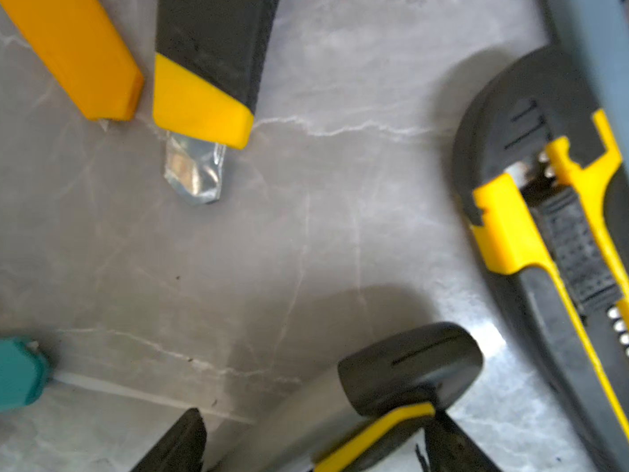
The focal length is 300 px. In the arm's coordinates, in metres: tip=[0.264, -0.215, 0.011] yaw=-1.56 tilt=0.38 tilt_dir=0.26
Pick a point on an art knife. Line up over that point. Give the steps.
Art knife: at (386, 386)
Where the gripper would land: (313, 426)
Gap right in the image ≈ 0.020 m
Gap up in the image ≈ 0.023 m
Image right, in the arm's axes = (cos(yaw), sin(yaw)) = (cos(-1.56), sin(-1.56)) = (0.011, -1.000)
Image up, in the arm's axes = (-sin(yaw), cos(yaw)) = (1.000, 0.011)
Move = gap right × image right + gap up × image up = 0.020 × (0.011, -1.000) + 0.023 × (1.000, 0.011) = (0.023, -0.020) m
New position = tip + move = (0.264, -0.215) + (0.023, -0.020) = (0.287, -0.235) m
Distance to move = √(0.023² + (-0.020)²) = 0.030 m
Lined up before the move (within 0.02 m)? 0.030 ≥ 0.02, so no
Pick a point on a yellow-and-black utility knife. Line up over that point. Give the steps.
Yellow-and-black utility knife: at (581, 271)
Where the gripper would land: (313, 426)
Gap right in the image ≈ 0.067 m
Gap up in the image ≈ 0.050 m
Image right, in the arm's axes = (cos(yaw), sin(yaw)) = (cos(-1.56), sin(-1.56)) = (0.011, -1.000)
Image up, in the arm's axes = (-sin(yaw), cos(yaw)) = (1.000, 0.011)
Move = gap right × image right + gap up × image up = 0.067 × (0.011, -1.000) + 0.050 × (1.000, 0.011) = (0.051, -0.066) m
New position = tip + move = (0.264, -0.215) + (0.051, -0.066) = (0.315, -0.281) m
Distance to move = √(0.051² + (-0.066)²) = 0.083 m
Lined up before the move (within 0.02 m)? 0.083 ≥ 0.02, so no
